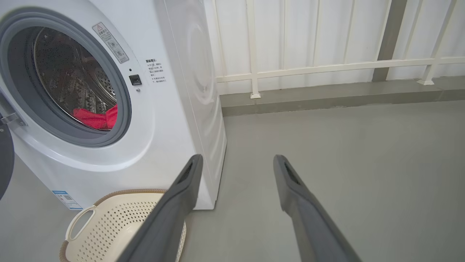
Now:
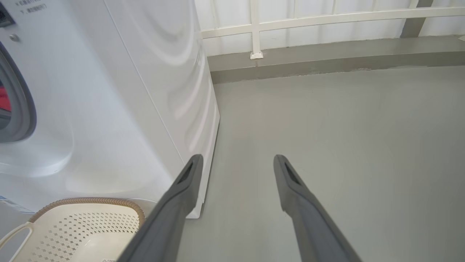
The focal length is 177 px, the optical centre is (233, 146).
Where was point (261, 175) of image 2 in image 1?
[259, 182]
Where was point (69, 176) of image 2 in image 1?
[133, 170]
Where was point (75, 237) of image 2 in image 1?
[118, 224]
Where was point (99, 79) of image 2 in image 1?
[179, 111]
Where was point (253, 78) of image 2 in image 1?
[253, 113]
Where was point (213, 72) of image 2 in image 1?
[222, 108]
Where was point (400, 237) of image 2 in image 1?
[359, 221]
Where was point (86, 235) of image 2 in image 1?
[126, 224]
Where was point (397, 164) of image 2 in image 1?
[361, 174]
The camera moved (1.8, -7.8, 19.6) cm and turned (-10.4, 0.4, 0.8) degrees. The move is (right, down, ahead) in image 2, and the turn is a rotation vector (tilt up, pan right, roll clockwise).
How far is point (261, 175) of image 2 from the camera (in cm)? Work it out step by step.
Same point in image 1: (259, 182)
Lens distortion: small
Corrected for the turn = (259, 182) rotated by (10.4, -0.4, -0.8) degrees = (258, 149)
Disparity in y = 149 - 175 = -26 px
Pixels from centre = 149 - 146 = 3 px
Depth = (focal length × move down - pixels from centre × move ahead) / disparity = (177 × (-7.8) - 3 × 19.6) / (-26) = (-1380.6 - 58.8) / (-26) = -1439.4 / (-26) = 55.4 cm
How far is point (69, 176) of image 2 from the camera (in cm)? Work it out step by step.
Same point in image 1: (133, 170)
Lens distortion: too large to triangulate
Estimated depth ≈ 33.7 cm
